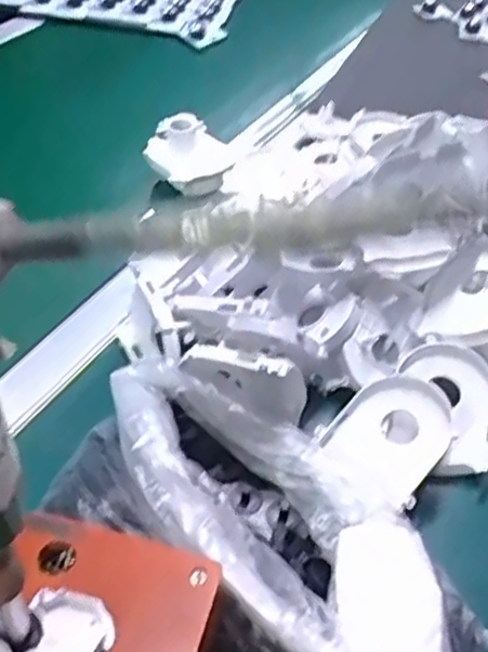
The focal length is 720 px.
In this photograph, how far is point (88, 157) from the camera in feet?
3.133

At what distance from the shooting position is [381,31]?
3.405ft

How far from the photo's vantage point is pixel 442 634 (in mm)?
348

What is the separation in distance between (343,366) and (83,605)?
238 millimetres

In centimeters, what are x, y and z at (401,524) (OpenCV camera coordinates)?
(8.6, 10.8, 39.1)

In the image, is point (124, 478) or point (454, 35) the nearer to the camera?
point (124, 478)

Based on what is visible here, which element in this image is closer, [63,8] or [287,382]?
[287,382]

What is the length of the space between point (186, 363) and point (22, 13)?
676 mm

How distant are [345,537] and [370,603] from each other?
38mm

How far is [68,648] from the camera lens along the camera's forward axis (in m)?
0.302

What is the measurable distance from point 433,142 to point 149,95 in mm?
487

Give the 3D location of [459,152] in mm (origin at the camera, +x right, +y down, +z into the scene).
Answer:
(159, -128, 533)

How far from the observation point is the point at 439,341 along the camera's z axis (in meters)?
0.484

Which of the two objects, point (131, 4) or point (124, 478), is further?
point (131, 4)

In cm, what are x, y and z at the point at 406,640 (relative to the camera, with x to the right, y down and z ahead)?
(7.7, 14.9, 33.9)

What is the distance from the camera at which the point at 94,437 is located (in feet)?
1.439

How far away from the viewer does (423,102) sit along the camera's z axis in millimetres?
1067

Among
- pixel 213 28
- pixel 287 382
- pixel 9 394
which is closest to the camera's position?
pixel 287 382

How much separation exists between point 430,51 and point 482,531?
759 millimetres

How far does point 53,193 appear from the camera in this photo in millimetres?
971

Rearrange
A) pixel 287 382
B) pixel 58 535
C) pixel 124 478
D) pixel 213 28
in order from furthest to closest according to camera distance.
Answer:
pixel 213 28 → pixel 287 382 → pixel 124 478 → pixel 58 535

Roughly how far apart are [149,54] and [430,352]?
607 mm

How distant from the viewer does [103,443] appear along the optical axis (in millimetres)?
432
